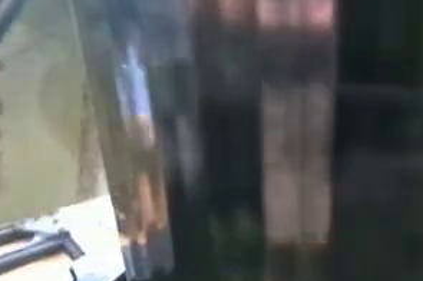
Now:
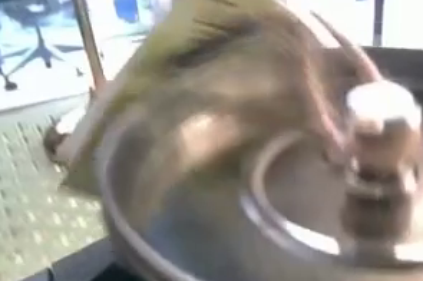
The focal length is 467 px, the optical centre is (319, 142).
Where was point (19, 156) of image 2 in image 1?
out of view
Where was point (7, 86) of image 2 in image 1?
out of view
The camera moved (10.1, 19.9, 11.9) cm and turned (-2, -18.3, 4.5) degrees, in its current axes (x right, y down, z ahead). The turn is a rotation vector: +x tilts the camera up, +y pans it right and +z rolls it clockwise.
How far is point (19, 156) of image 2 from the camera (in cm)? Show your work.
In image 1: out of view, so can't triangulate
Estimated depth ≈ 23.1 cm
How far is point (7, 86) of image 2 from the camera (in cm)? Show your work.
In image 1: out of view, so can't triangulate
Estimated depth ≈ 279.0 cm
